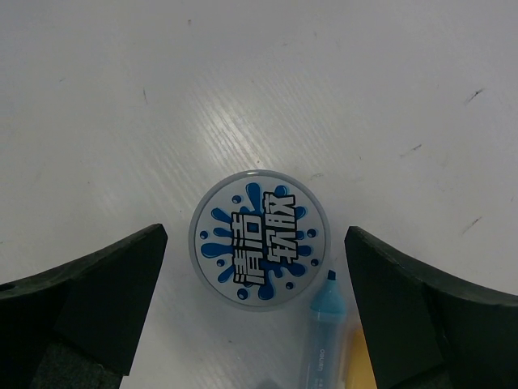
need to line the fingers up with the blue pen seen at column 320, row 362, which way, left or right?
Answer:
Right.
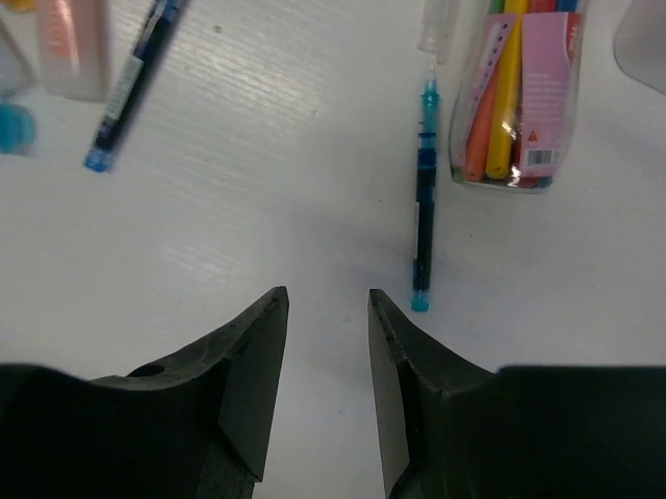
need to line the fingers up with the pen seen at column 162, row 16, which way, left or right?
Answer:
Left.
